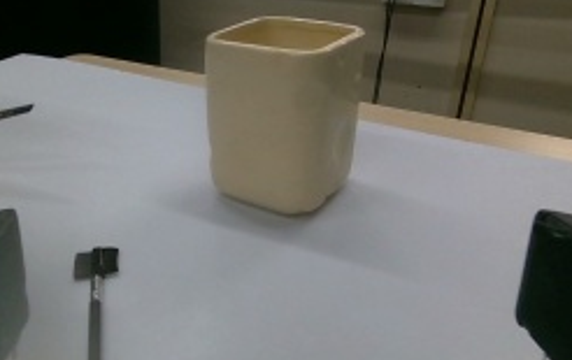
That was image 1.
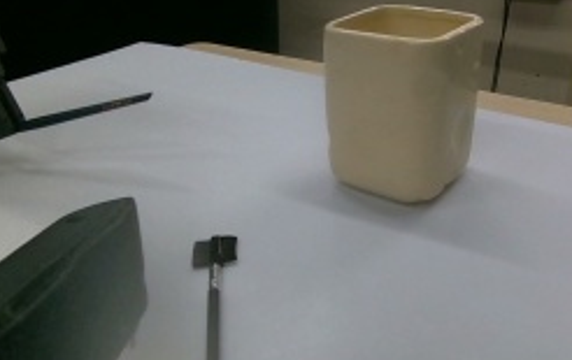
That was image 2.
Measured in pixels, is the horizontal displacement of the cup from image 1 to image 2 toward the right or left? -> Right
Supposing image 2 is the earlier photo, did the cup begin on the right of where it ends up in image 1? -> Yes
